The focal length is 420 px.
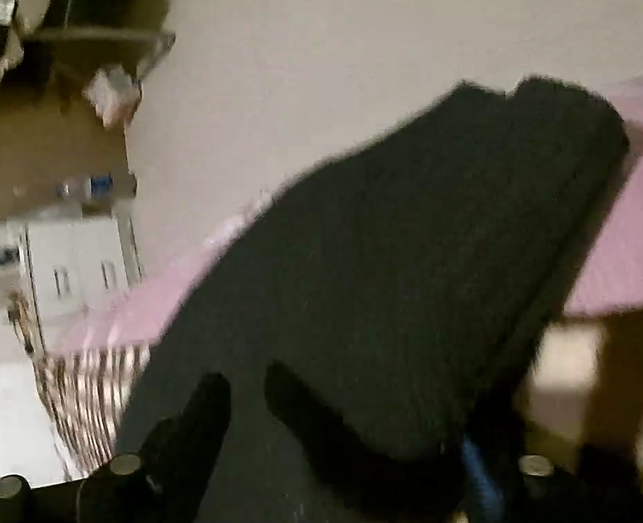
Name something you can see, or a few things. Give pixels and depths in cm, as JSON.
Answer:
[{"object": "white bedside cabinet", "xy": [78, 273], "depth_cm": 128.7}]

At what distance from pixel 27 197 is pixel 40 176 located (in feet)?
0.294

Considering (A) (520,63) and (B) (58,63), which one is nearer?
(A) (520,63)

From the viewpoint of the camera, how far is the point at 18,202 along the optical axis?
1142mm

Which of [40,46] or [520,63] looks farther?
[40,46]

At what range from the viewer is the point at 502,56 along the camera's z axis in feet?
1.776

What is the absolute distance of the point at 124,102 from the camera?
4.215ft

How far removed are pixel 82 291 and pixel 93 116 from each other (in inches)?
26.34

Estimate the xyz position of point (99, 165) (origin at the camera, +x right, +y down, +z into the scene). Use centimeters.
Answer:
(-81.7, -35.6, 136.7)

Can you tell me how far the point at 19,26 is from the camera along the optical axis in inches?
34.75

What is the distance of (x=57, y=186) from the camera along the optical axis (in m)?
1.243

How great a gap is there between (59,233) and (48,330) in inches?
13.61

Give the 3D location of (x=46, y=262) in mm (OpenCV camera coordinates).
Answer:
(-936, 1, 1212)

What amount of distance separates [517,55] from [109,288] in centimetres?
138.6

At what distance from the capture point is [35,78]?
1215 millimetres

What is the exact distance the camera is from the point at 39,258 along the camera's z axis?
3.938 ft

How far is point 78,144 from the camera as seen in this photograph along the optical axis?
1.323 m
